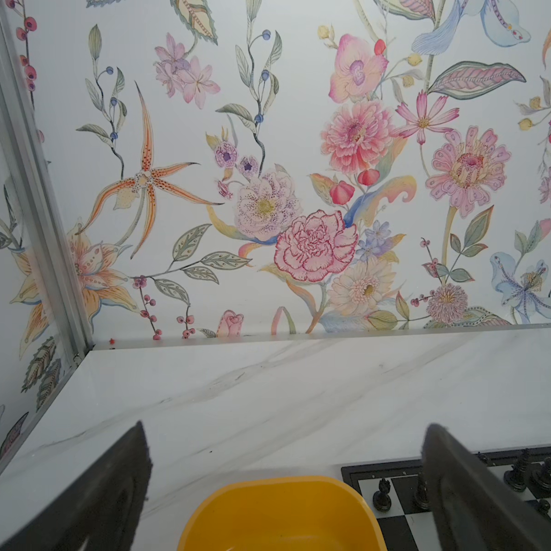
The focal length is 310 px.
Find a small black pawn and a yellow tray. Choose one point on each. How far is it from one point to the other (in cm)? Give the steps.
Small black pawn: at (381, 500), depth ≈ 30.7 cm
Yellow tray: at (292, 513), depth ≈ 29.4 cm
Offset across the image ≈ 8.8 cm
Depth offset = 30.7 - 29.4 = 1.3 cm
Distance = sqrt(offset across the image^2 + depth offset^2) = sqrt(8.8^2 + 1.3^2) = 8.9 cm
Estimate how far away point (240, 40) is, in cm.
45.2
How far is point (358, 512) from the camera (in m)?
0.270
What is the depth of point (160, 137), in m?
0.486
